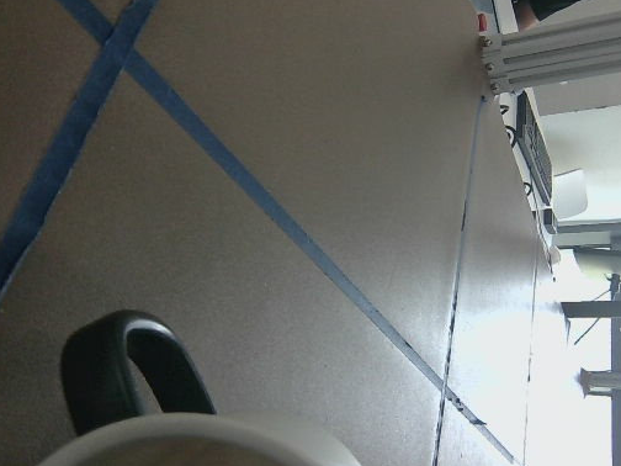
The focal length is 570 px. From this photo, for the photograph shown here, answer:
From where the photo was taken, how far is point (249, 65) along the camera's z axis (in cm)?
27.8

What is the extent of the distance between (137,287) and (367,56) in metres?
0.25

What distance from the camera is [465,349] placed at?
55.6cm

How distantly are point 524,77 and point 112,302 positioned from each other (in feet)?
1.89

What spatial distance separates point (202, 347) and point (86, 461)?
126 mm

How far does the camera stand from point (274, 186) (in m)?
0.29

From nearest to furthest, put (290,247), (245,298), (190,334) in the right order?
(190,334) < (245,298) < (290,247)

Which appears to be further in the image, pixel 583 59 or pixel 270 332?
pixel 583 59

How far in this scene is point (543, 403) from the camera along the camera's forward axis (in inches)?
36.30

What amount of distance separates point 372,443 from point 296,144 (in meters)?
0.20

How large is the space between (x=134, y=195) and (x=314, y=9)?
0.18 meters

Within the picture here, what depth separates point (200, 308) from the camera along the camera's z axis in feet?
0.79

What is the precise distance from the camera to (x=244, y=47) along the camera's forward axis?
10.84 inches

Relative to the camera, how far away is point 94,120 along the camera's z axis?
0.20 metres

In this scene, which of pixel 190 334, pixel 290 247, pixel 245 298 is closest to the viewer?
pixel 190 334

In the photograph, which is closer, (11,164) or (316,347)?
(11,164)

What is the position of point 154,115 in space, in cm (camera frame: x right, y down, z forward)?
(-5.9, -4.5, 22.4)

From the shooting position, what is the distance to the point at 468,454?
21.77 inches

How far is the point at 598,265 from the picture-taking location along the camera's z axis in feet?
3.89

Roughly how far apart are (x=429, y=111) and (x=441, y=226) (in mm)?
102

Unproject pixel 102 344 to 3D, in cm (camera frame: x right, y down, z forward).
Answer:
(-4.7, 2.5, 13.1)

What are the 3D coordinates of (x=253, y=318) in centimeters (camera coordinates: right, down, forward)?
(-2.7, 4.0, 27.0)

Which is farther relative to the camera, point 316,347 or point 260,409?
point 316,347
